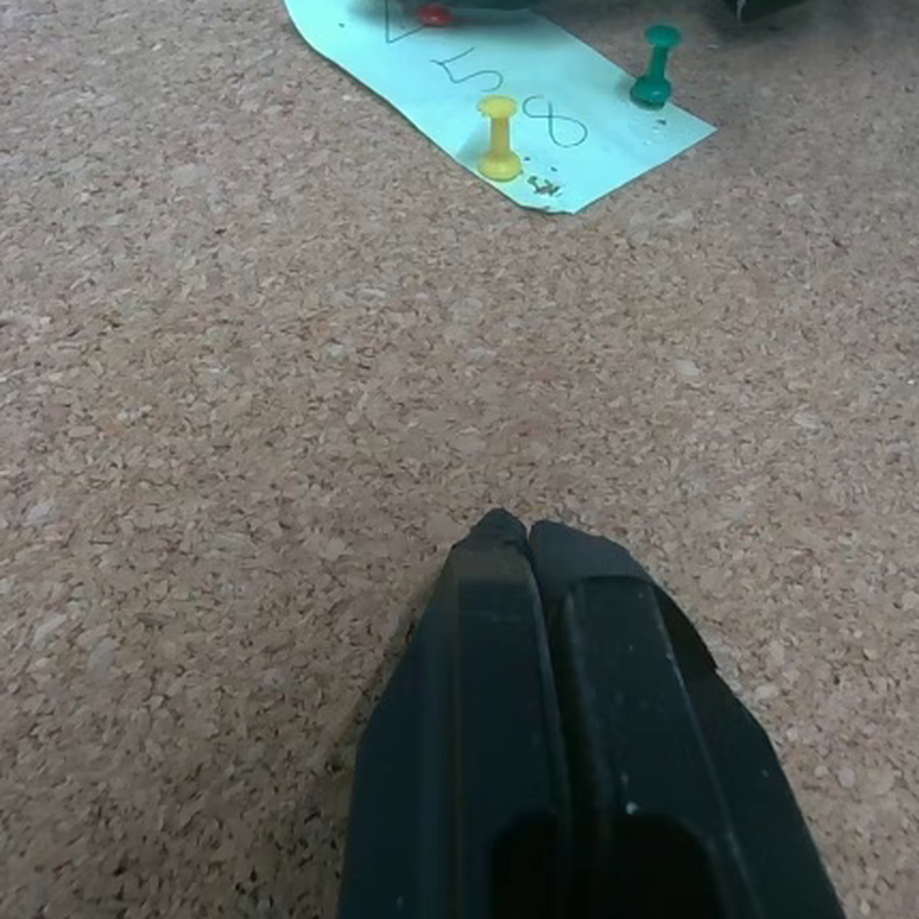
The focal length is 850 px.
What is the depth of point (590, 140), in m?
0.158
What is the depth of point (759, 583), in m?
0.109
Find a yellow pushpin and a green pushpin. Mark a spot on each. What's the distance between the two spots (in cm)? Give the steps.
Yellow pushpin: at (502, 138), depth ≈ 14.6 cm
Green pushpin: at (656, 65), depth ≈ 16.3 cm
Difference in the image plane ≈ 3.8 cm
Depth difference = 16.3 - 14.6 = 1.7 cm
Total distance = √(difference in the image plane² + depth difference²) = √(3.8² + 1.7²) = 4.2 cm
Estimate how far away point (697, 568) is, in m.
0.109
